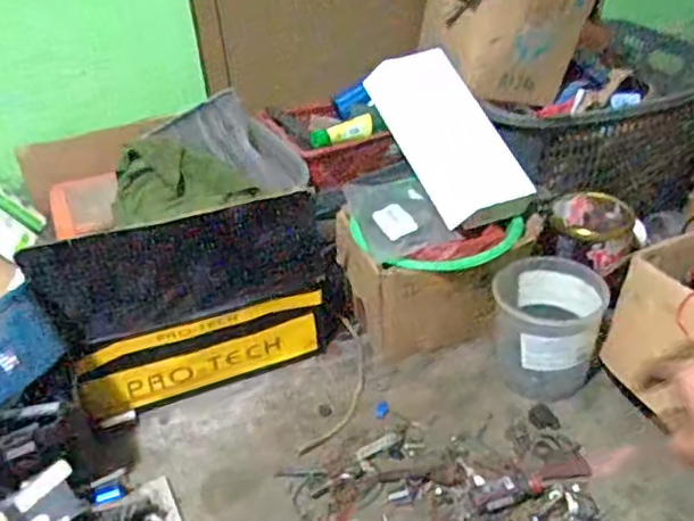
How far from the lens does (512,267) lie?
111.4cm

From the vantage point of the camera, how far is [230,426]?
1.080m

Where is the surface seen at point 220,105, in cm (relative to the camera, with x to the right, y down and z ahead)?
(-20.6, -25.2, 112.2)

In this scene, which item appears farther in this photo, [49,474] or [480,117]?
[480,117]

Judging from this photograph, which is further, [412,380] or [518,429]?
[412,380]

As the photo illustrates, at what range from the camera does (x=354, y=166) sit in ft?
3.962

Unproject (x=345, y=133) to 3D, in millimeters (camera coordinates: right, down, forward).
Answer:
(-3, -218, 1190)

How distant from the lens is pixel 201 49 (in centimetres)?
126.7

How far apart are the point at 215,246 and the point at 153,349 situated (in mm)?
189

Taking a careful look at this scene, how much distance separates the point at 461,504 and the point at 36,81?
3.108 ft

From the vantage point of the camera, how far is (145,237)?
1.057 metres

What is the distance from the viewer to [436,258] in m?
1.039

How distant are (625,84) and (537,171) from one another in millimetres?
315

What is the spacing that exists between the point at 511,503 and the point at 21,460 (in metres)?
0.622

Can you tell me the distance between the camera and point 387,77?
120.7cm

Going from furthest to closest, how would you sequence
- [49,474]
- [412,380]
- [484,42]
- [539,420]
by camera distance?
1. [484,42]
2. [412,380]
3. [539,420]
4. [49,474]

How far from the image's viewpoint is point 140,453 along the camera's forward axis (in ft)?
3.458

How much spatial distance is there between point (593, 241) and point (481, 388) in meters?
0.324

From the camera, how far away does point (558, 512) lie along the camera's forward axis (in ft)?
2.950

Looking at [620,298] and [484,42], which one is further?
[484,42]

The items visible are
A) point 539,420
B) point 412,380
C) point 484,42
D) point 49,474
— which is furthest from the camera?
point 484,42

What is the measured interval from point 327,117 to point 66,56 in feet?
1.673

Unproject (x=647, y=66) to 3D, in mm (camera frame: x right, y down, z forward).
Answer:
(654, -422, 1502)
